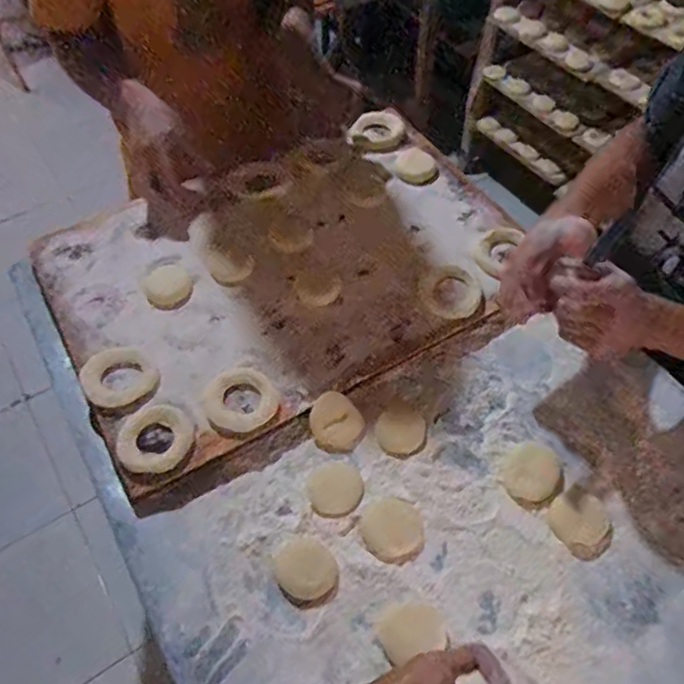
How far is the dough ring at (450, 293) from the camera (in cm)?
73.5
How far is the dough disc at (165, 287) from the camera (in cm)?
73.8
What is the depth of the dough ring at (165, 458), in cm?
62.7
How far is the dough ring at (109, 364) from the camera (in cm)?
66.1
